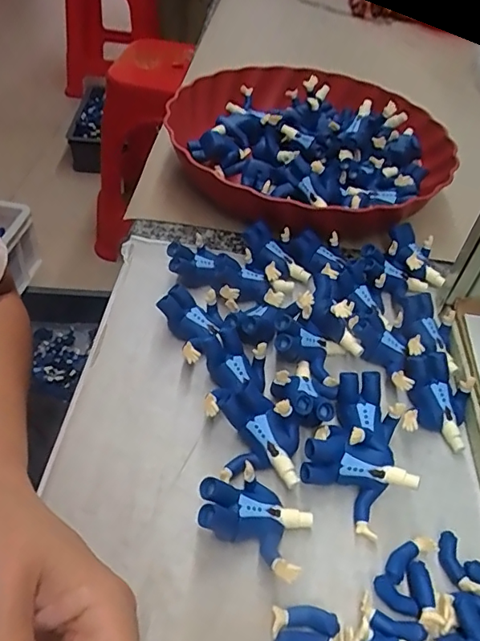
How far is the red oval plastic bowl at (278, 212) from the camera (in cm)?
45.6
